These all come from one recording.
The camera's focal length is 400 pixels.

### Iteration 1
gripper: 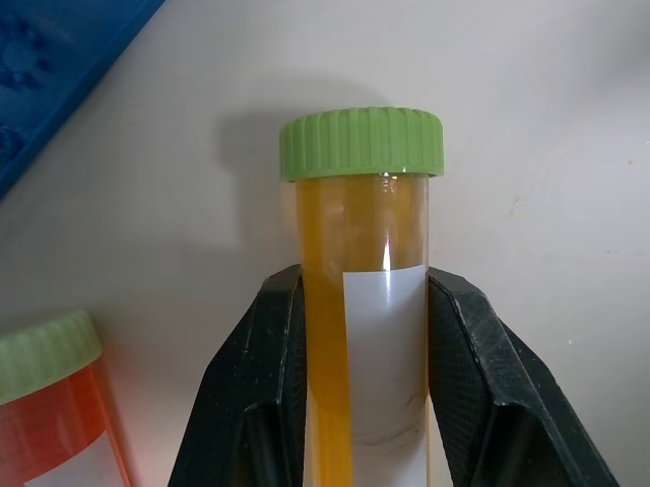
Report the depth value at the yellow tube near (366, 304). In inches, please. about 3 inches

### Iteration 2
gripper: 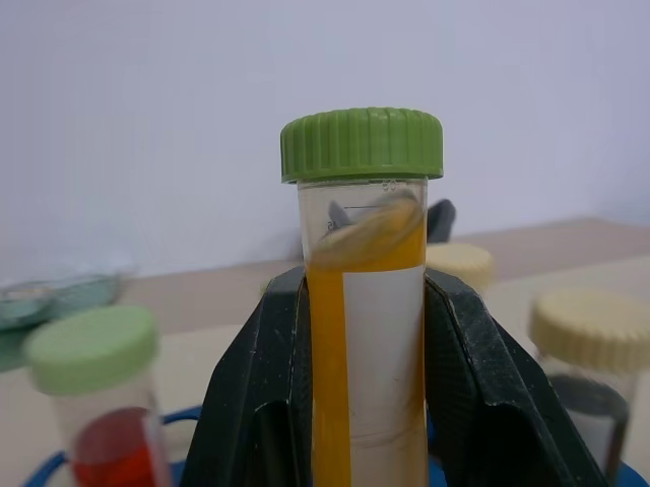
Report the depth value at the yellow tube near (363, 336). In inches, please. about 3 inches
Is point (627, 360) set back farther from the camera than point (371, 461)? yes
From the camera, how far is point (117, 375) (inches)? about 5 inches

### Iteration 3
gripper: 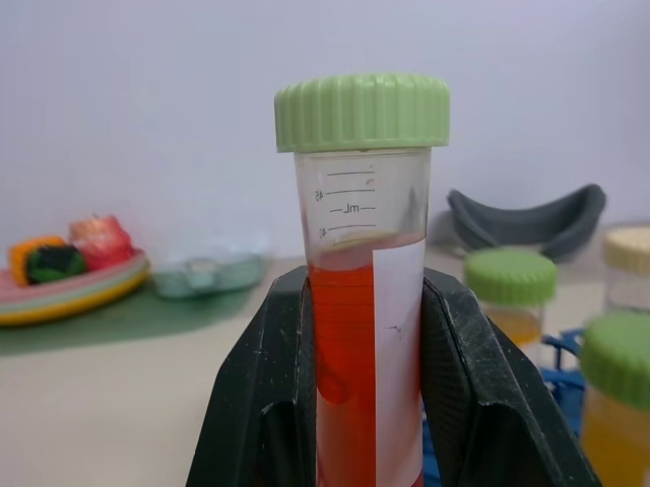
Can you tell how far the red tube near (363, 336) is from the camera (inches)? about 3 inches

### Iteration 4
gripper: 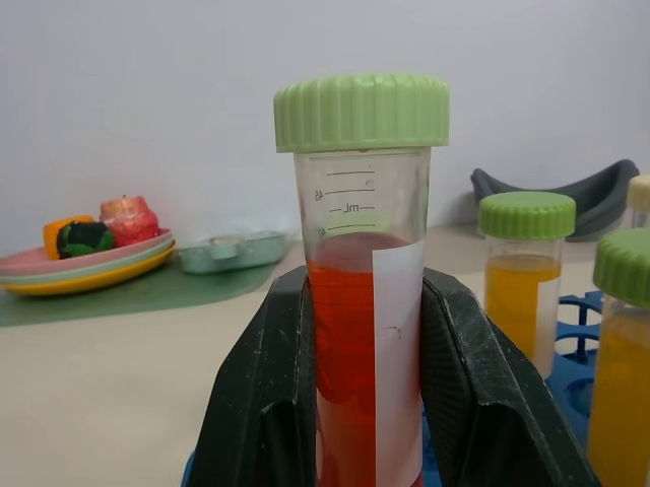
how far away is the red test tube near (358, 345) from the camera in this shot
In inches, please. about 3 inches
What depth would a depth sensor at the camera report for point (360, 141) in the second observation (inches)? about 3 inches

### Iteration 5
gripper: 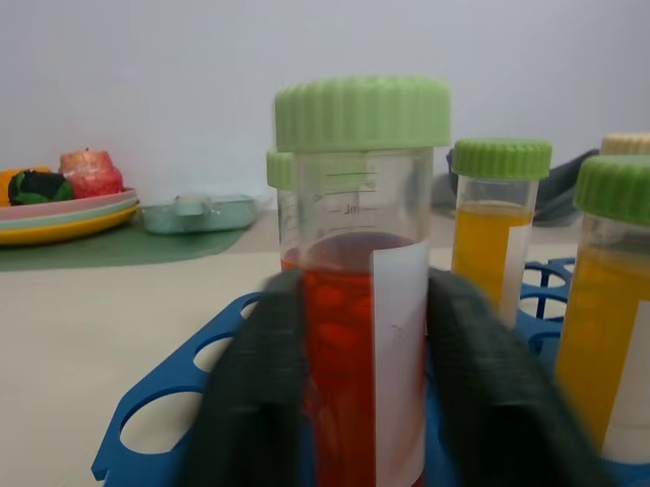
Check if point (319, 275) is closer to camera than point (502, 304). yes
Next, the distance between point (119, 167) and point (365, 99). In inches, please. about 24 inches
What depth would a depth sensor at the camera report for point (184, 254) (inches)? about 17 inches
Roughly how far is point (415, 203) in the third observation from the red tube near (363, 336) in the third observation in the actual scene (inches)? about 1 inch
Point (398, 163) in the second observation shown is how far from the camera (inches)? about 3 inches
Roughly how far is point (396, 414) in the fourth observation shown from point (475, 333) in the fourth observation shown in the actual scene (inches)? about 1 inch
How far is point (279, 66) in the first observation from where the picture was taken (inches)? about 4 inches
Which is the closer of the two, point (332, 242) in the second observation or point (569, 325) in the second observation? point (332, 242) in the second observation
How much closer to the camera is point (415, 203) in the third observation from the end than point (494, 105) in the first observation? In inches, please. 1 inch
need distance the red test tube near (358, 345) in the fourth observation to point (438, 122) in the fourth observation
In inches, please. about 2 inches
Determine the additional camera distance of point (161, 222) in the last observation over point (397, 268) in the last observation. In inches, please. about 15 inches
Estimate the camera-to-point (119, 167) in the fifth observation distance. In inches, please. about 23 inches
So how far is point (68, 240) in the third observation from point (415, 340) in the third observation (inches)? about 25 inches
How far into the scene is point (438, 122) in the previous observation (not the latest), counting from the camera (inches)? about 3 inches
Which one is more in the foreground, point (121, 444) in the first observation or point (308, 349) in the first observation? point (308, 349) in the first observation
